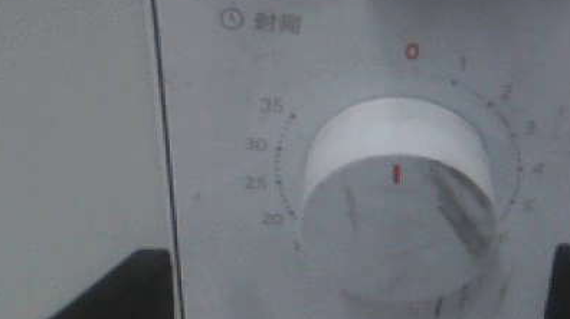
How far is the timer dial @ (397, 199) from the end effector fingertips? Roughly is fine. Around 0.02 meters
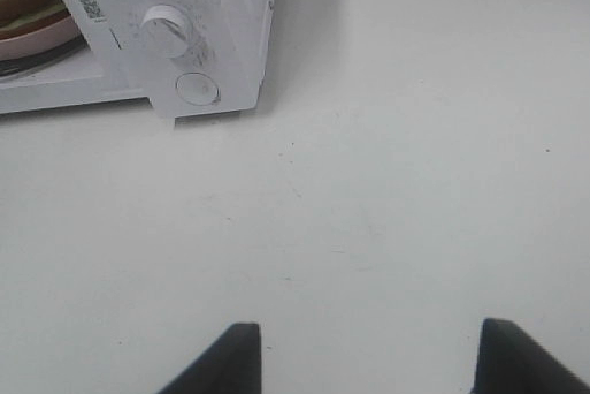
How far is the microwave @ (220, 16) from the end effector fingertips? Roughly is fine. Around 0.40 meters
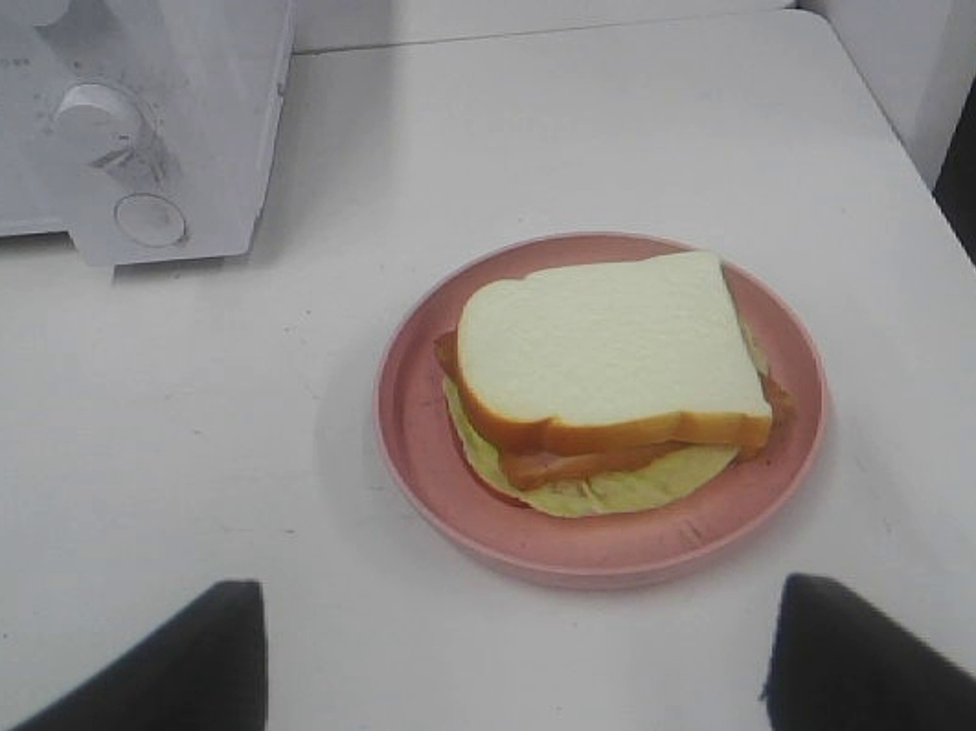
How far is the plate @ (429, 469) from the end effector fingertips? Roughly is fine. Around 0.31 meters
